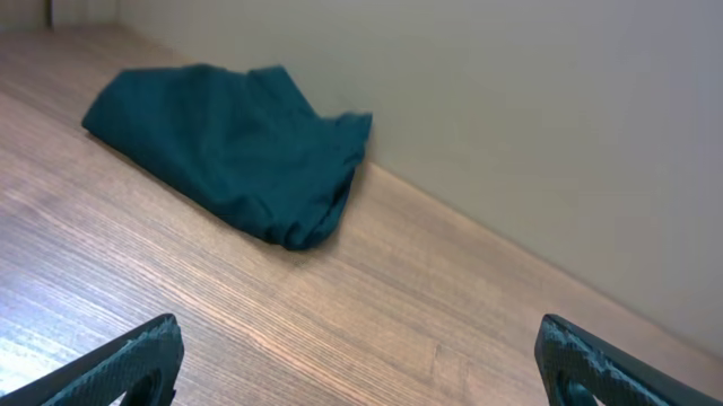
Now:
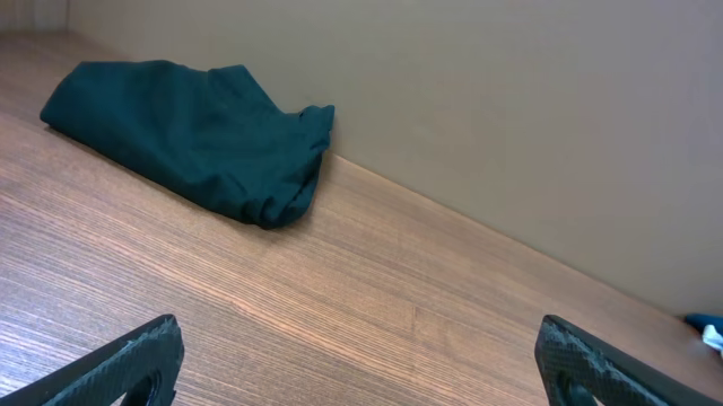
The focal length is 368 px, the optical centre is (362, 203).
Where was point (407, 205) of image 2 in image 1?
[439, 223]
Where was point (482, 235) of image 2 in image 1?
[518, 259]
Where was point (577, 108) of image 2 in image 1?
[640, 136]
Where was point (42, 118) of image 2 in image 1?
[83, 125]
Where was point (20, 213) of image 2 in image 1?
[55, 230]
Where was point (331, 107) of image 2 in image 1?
[368, 116]
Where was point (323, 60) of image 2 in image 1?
[364, 66]
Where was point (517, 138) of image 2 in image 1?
[567, 162]
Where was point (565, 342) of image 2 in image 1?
on the gripper
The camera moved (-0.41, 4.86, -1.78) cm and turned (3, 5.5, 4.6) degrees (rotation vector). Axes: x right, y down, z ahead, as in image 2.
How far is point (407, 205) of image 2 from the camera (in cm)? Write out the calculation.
Match in image 1: (439, 223)
Lens distortion: small
Corrected for the turn = (439, 223) rotated by (-3, -5.5, -4.6) degrees = (405, 237)
Disparity in y = 237 - 205 = 32 px
Pixels from centre = 237 - 203 = 34 px
Depth = (focal length * move down - pixels from centre * move ahead) / disparity = (368 * 4.86 - 34 * (-1.78)) / 32 = (1788.48 - (-60.52)) / 32 = 1849 / 32 = 57.8 cm
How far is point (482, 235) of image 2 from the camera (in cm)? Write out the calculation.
Match in image 1: (518, 259)
Lens distortion: small
Corrected for the turn = (518, 259) rotated by (-3, -5.5, -4.6) degrees = (484, 266)
Disparity in y = 266 - 235 = 31 px
Pixels from centre = 266 - 203 = 63 px
Depth = (focal length * move down - pixels from centre * move ahead) / disparity = (368 * 4.86 - 63 * (-1.78)) / 31 = (1788.48 - (-112.14)) / 31 = 1900.62 / 31 = 61.3 cm
